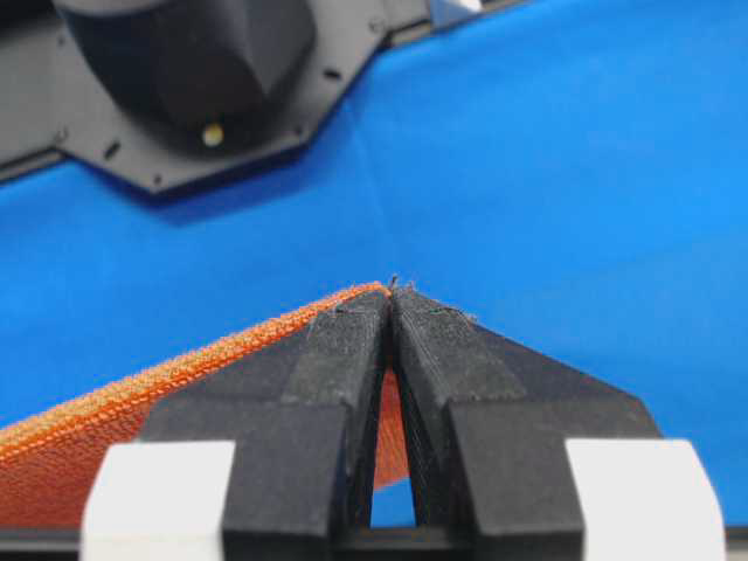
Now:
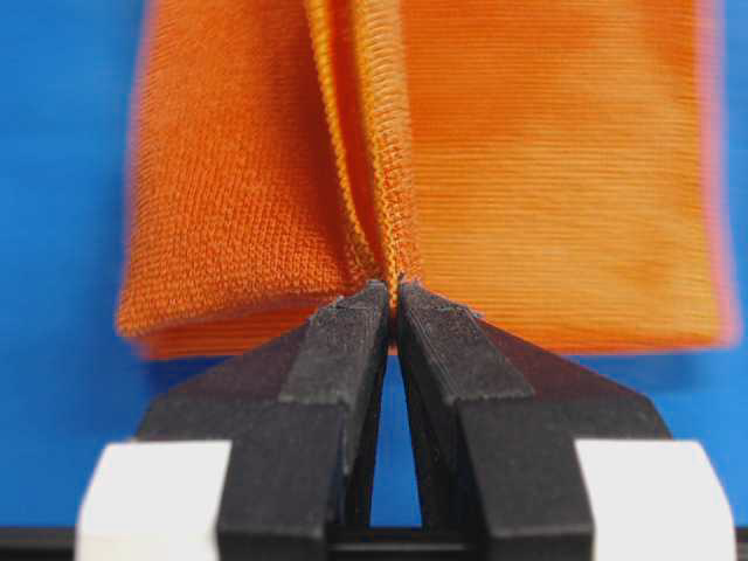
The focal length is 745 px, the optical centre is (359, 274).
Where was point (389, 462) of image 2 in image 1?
out of view
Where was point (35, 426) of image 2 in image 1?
out of view
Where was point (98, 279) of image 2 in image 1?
out of view
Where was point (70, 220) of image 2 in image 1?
out of view
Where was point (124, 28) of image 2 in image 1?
out of view
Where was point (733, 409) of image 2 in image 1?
out of view
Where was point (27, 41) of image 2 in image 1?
out of view
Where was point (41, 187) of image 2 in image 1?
out of view
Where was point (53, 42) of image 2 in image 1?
out of view
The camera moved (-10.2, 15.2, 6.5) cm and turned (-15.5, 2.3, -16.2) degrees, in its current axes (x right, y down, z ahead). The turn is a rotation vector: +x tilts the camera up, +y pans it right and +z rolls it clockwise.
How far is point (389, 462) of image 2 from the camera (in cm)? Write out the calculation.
Match in image 1: out of view, so can't triangulate
Depth ~ 20.6 cm
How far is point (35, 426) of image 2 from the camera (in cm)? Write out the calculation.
Match in image 1: out of view, so can't triangulate
Depth ~ 21.4 cm
